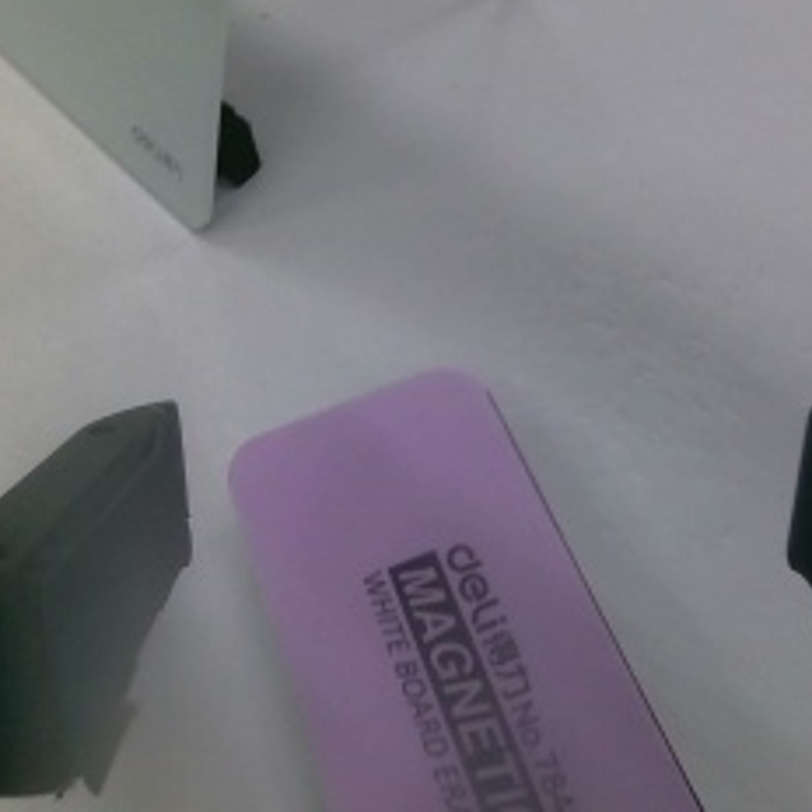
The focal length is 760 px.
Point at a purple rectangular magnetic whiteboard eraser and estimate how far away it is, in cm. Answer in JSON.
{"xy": [474, 705], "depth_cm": 11.7}
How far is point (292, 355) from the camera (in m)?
0.178
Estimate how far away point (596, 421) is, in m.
0.169
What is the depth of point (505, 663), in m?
0.119
